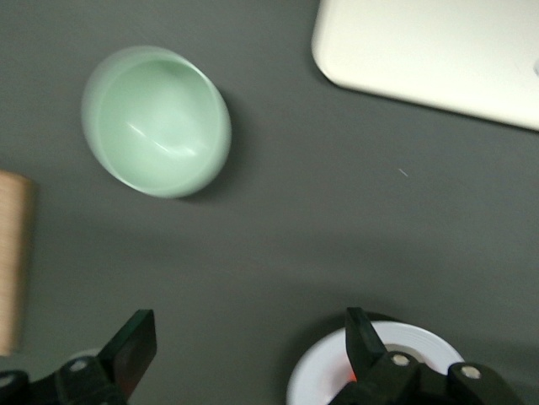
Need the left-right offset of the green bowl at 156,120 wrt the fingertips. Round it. Should be 12 centimetres to the left.
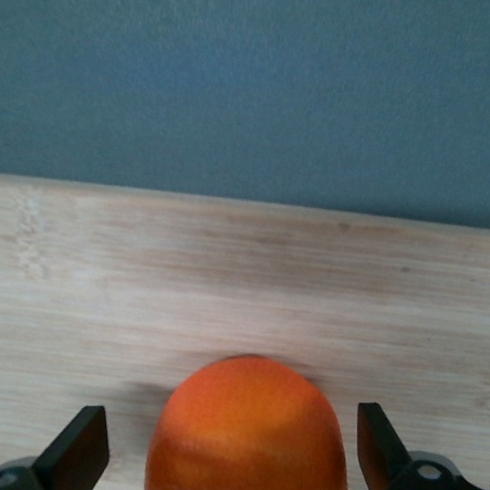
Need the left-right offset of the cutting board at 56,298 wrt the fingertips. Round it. Should be 7 centimetres to the left.
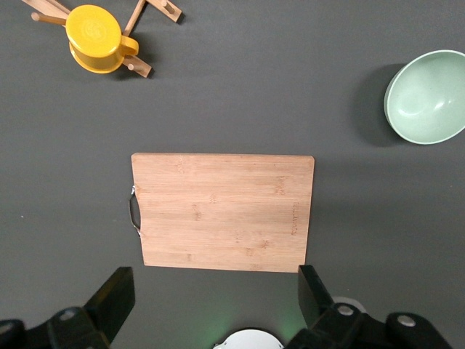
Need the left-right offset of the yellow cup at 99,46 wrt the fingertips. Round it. Should be 17 centimetres to the left.
